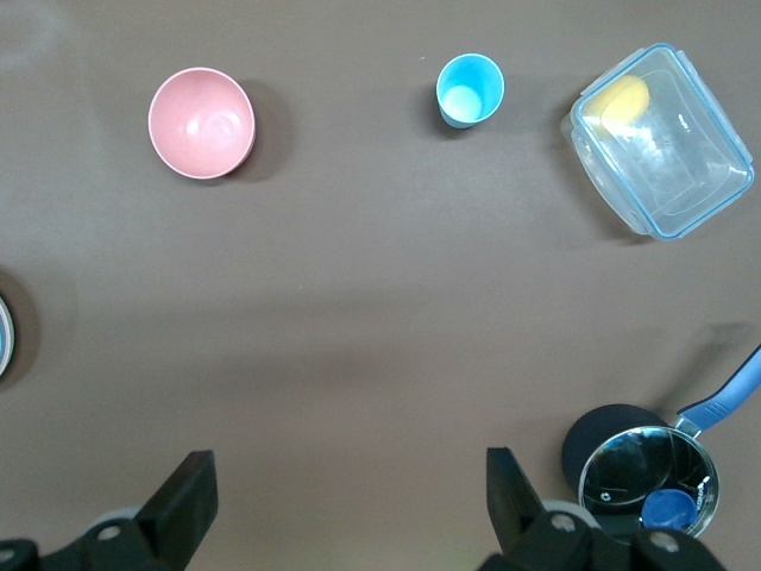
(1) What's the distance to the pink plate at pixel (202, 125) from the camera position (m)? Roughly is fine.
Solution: Its depth is about 0.60 m.
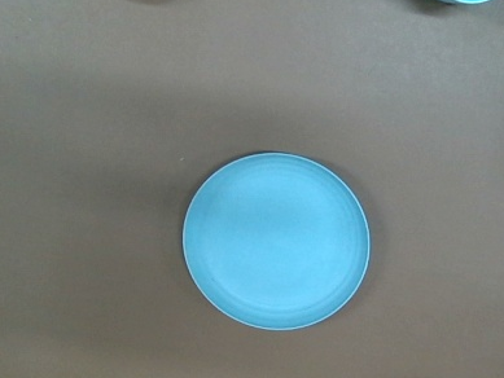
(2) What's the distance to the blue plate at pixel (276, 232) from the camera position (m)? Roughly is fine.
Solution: Its depth is about 0.55 m.
